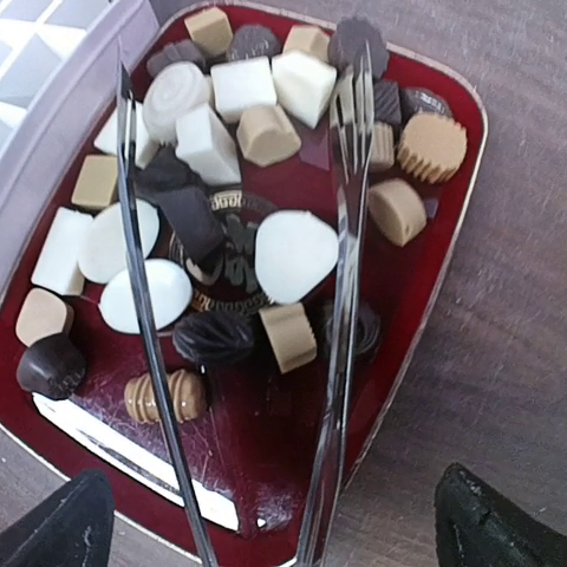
Seen in this image, does the gripper lie left or right of the chocolate seen at (51,371)? -> right
Given that the chocolate seen at (51,371) won't move, must the tray seen at (251,451) go left or right to reach it? -> left
